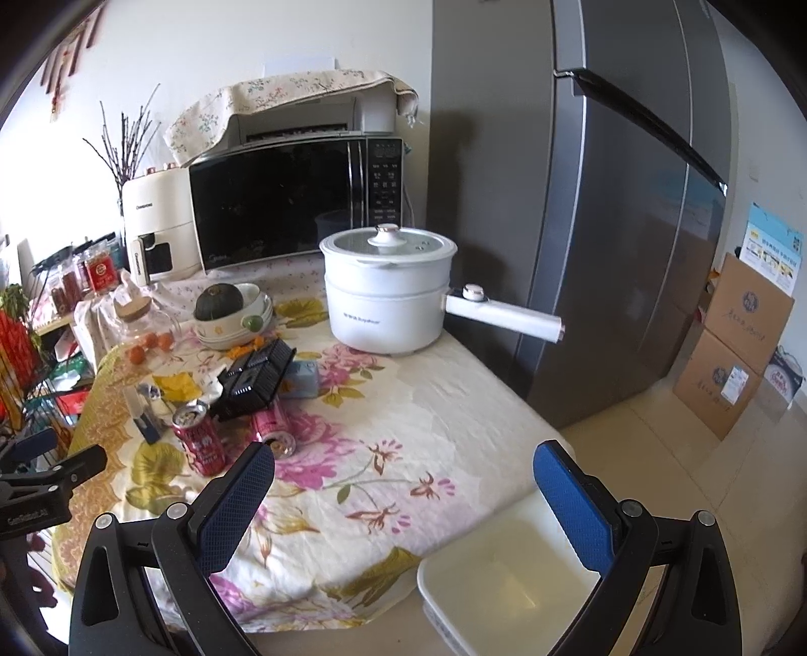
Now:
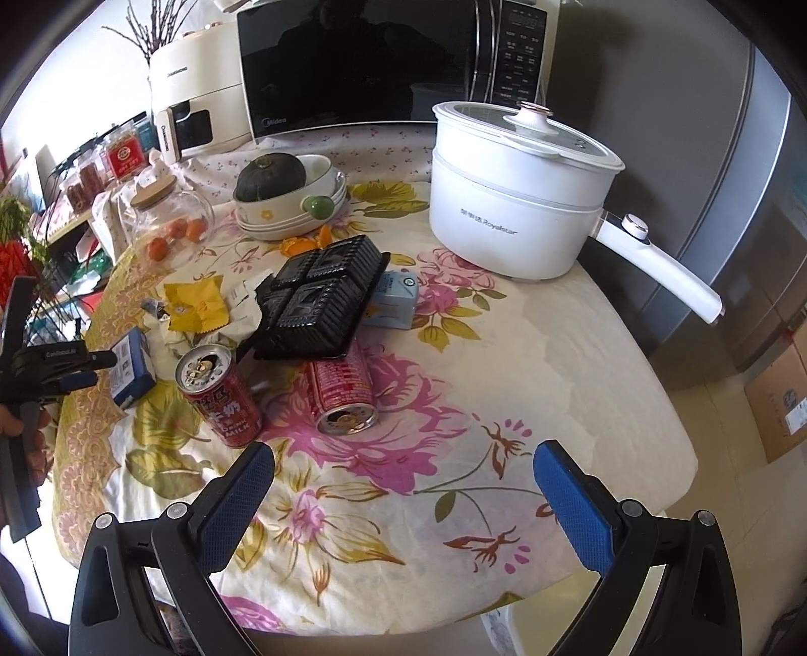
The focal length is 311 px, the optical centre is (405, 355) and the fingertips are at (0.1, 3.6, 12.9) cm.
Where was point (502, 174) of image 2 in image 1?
[362, 284]
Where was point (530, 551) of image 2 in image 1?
[410, 518]
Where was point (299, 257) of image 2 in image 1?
[242, 357]
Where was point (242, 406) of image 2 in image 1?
[213, 441]
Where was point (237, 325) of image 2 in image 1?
[208, 395]
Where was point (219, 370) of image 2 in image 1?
[199, 416]
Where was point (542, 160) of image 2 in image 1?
[383, 269]
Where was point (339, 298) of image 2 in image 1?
[265, 374]
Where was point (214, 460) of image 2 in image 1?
[194, 486]
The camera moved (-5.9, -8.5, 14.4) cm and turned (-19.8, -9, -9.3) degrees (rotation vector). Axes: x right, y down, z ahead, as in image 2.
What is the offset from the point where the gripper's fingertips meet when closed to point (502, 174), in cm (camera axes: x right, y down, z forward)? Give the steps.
Match in image 1: (362, 284)
Lens distortion: too large to triangulate
Depth ≈ 25.0 cm
Right of the camera ≈ 9.2 cm
Down from the camera ≈ -17.2 cm
Offset = (right, down, depth) − fingertips = (9.2, -17.2, 25.0) − (0.1, 3.6, 12.9) = (9.1, -20.8, 12.1) cm
If I closed now, would that point be between the fingertips? no
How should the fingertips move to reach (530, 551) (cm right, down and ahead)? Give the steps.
Match in image 1: (410, 518)
Lens distortion: too large to triangulate
Depth ≈ 18.9 cm
Right of the camera ≈ 9.6 cm
Down from the camera ≈ 15.0 cm
Offset = (right, down, depth) − fingertips = (9.6, 15.0, 18.9) − (0.1, 3.6, 12.9) = (9.5, 11.4, 6.0) cm
If I closed now, would that point be between the fingertips? no
